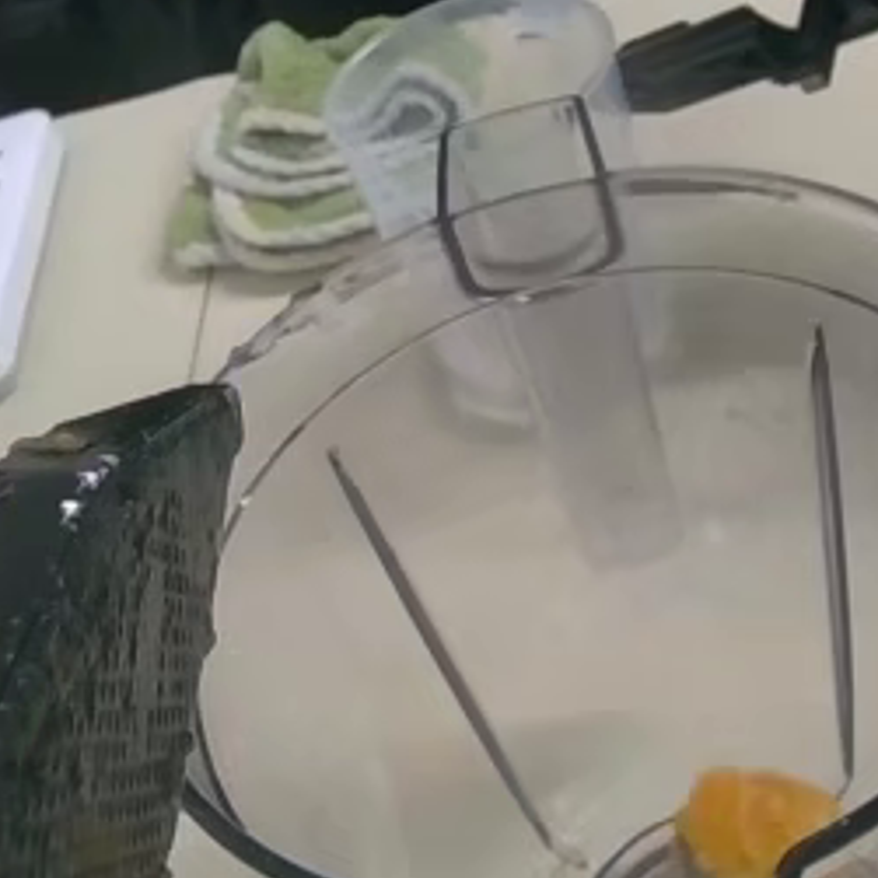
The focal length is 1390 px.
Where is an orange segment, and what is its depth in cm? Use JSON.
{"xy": [743, 816], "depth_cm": 27.9}
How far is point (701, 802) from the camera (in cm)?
28.5
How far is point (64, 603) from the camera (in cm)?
6.8
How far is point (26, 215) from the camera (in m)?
0.599
